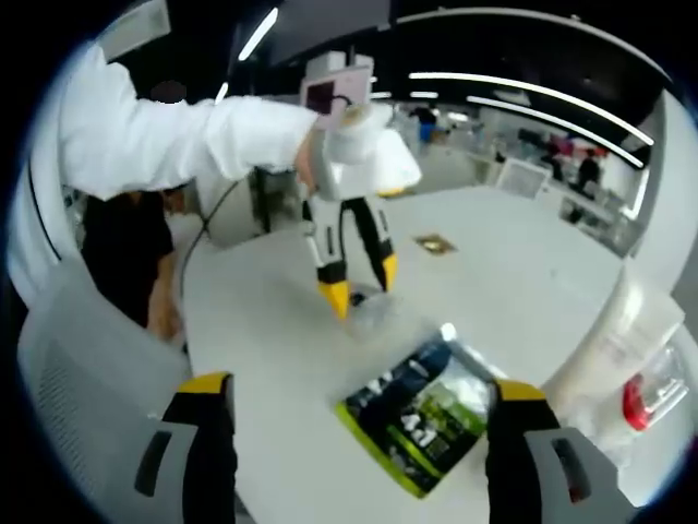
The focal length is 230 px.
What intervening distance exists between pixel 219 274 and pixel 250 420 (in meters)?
0.254

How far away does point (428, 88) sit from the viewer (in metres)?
2.909

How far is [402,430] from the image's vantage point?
16.5 centimetres

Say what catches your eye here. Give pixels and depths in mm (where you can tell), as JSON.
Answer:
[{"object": "gold sachet", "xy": [434, 245], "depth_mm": 428}, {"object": "translucent bottle", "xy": [660, 386]}]

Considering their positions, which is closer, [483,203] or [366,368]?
[366,368]

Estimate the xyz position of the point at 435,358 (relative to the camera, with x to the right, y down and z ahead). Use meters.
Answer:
(0.078, 0.093, 0.227)

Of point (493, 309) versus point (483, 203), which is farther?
point (483, 203)

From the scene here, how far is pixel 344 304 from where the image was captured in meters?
0.237

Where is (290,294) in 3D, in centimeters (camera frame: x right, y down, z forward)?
(-9.9, 3.1, 30.6)

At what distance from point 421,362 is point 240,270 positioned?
306mm

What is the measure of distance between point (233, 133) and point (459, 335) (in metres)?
0.327

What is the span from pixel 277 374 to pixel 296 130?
23.8cm

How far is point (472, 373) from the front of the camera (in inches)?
8.24

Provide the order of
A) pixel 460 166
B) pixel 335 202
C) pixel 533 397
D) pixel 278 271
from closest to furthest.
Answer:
pixel 533 397 < pixel 335 202 < pixel 278 271 < pixel 460 166

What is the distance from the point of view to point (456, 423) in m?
0.167

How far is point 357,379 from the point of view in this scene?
8.28 inches

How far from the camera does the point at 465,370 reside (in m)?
0.213

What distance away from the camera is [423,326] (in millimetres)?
267
